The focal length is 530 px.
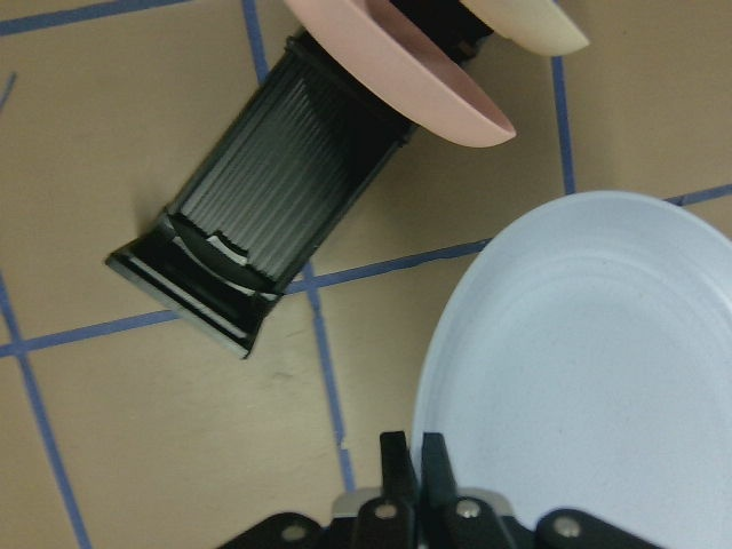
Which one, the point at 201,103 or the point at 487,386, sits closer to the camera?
the point at 487,386

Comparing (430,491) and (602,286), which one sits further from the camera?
(602,286)

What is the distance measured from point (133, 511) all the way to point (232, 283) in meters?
0.241

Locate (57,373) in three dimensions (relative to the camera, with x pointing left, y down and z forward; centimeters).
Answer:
(26.1, 8.1, 44.5)

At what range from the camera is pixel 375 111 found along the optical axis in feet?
1.370

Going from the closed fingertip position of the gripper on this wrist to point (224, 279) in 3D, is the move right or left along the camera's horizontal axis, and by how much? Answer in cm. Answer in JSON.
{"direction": "left", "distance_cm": 12.6}

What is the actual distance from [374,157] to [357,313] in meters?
0.136

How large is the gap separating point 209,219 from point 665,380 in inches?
13.17

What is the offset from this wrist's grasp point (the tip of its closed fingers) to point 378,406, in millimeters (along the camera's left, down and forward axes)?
(4, 62, 328)

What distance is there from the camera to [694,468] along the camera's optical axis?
21.4 cm

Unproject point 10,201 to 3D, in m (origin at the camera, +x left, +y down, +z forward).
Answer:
(0.279, -0.058, 0.412)

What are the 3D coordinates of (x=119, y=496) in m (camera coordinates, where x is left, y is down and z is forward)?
(0.224, 0.198, 0.474)

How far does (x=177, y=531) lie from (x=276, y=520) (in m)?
0.453

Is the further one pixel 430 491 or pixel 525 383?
pixel 525 383

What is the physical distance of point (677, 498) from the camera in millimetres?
212

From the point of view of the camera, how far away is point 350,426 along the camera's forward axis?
48.9 centimetres

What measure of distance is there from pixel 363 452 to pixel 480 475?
1.067 ft

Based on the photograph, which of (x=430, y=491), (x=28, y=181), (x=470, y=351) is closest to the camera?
(x=430, y=491)

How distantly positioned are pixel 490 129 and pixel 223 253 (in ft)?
0.782

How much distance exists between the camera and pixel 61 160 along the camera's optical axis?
16.15 inches

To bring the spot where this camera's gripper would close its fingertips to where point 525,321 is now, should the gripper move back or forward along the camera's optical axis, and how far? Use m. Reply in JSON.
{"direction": "forward", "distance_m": 0.033}

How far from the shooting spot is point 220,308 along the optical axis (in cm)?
38.5

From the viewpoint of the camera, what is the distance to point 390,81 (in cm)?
25.2

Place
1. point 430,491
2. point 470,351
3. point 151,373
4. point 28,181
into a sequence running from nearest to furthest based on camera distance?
point 430,491 < point 470,351 < point 28,181 < point 151,373

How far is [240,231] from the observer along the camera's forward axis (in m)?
0.426

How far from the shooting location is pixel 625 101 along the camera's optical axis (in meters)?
0.461

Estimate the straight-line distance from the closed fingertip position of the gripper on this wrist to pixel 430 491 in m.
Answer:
0.036
